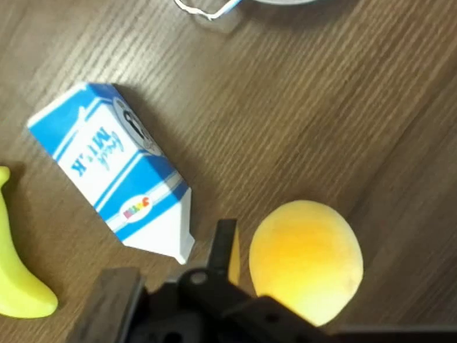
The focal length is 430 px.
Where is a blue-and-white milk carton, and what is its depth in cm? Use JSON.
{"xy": [110, 163], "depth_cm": 21.5}
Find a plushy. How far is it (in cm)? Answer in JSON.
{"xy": [306, 259], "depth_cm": 20.6}
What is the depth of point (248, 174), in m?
0.26
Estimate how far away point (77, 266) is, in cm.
27.3
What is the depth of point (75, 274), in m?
0.27
